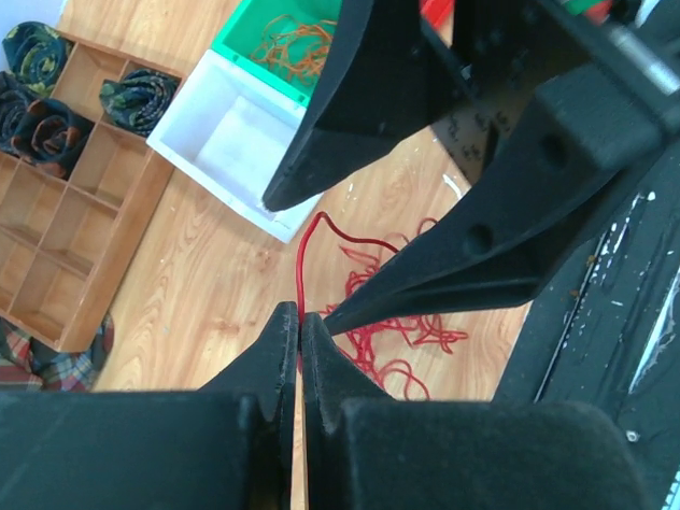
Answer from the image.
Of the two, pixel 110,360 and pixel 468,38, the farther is pixel 110,360.
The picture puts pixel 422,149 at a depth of 19.7 inches.
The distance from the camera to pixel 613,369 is 17.3 inches.
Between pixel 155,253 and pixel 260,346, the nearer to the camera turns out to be pixel 260,346.
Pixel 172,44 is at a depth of 22.9 inches.
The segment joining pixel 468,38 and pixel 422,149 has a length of 14.0 inches.
